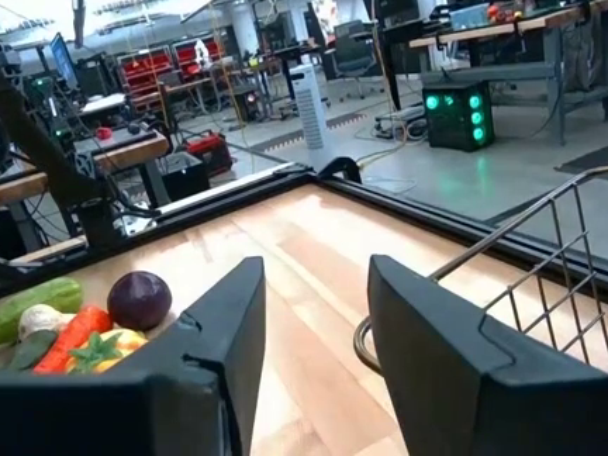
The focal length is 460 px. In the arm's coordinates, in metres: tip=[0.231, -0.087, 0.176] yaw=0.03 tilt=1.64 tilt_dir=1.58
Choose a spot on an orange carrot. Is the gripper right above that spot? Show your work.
Orange carrot: at (93, 321)
Going straight down, the gripper lands: below the picture
Offset right in the picture ≈ -0.236 m
Offset up in the picture ≈ 0.325 m
Picture right, in the arm's axes = (cos(yaw), sin(yaw)) = (cos(0.03), sin(0.03)) = (1.000, 0.030)
Picture up, in the arm's axes = (-sin(yaw), cos(yaw)) = (-0.030, 1.000)
Move = offset right × picture right + offset up × picture up = -0.236 × (1.000, 0.030) + 0.325 × (-0.030, 1.000) = (-0.246, 0.318) m
New position = tip + move = (0.231, -0.087) + (-0.246, 0.318) = (-0.015, 0.231) m
Length of the move = √((-0.246)² + 0.318²) = 0.402 m
Lined up (within 0.02 m)? 0.402 ≥ 0.02, so no
